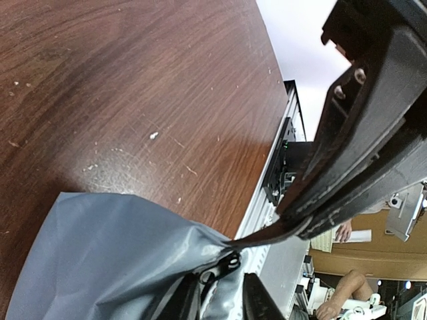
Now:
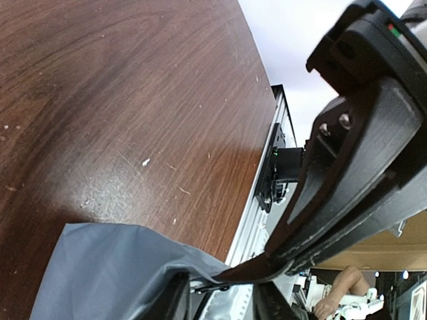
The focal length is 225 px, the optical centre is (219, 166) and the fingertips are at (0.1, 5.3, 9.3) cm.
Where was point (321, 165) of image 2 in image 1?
[336, 129]
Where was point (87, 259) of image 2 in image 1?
[77, 228]
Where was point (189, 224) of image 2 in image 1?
[194, 205]
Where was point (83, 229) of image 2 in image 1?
[77, 198]
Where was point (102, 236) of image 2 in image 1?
[96, 205]
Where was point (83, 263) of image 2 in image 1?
[73, 233]
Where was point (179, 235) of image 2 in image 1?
[183, 215]
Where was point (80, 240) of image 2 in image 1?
[73, 209]
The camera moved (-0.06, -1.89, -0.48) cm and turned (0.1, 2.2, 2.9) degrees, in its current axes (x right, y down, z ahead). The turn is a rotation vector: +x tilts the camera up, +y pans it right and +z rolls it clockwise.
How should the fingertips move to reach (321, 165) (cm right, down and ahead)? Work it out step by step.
In image 1: (336, 129)
Lens distortion: too large to triangulate
Estimated depth ≈ 9.9 cm
Right of the camera ≈ 4.9 cm
Down from the camera ≈ -0.1 cm
Offset = (right, down, depth) - fingertips = (4.9, -0.1, 9.9) - (0.1, 5.3, 9.3) = (4.8, -5.4, 0.6) cm
Would the fingertips close on that exact spot? no
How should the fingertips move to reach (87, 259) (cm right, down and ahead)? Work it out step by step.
In image 1: (77, 228)
Lens distortion: too large to triangulate
Estimated depth ≈ 10.2 cm
Right of the camera ≈ -7.3 cm
Down from the camera ≈ 5.1 cm
Offset = (right, down, depth) - fingertips = (-7.3, 5.1, 10.2) - (0.1, 5.3, 9.3) = (-7.4, -0.2, 0.9) cm
Would the fingertips close on that exact spot? no
